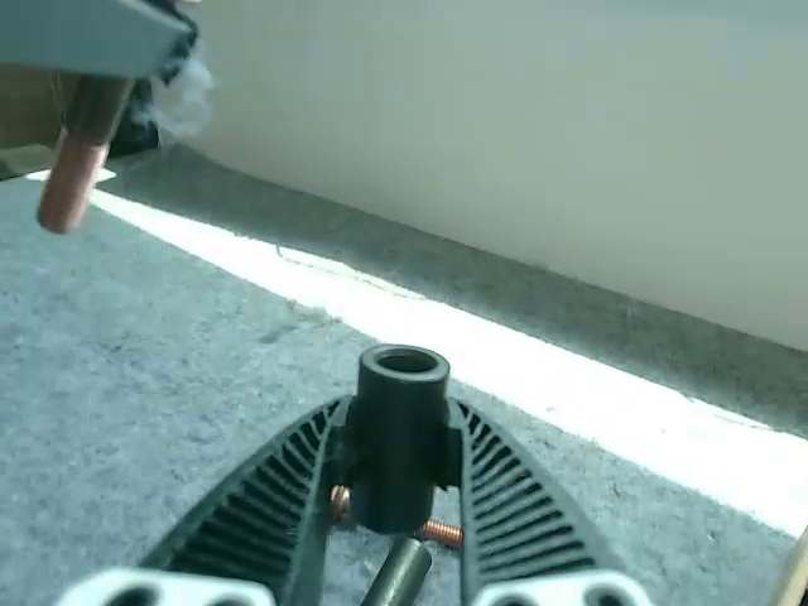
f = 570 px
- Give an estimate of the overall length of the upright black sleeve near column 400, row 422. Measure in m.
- 0.038 metres
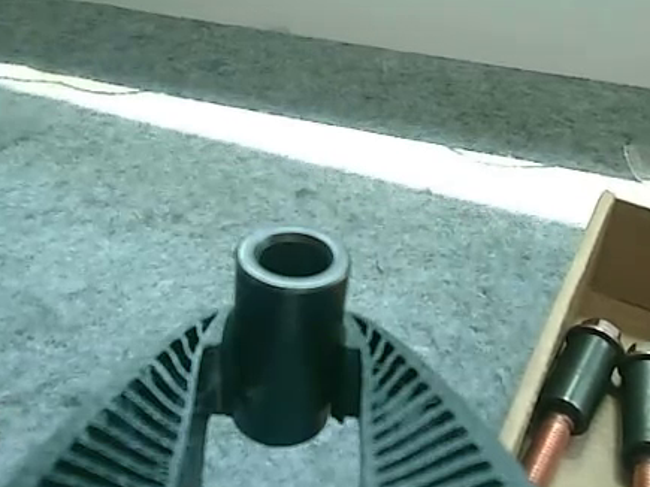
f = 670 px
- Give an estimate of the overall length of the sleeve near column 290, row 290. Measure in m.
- 0.039 metres
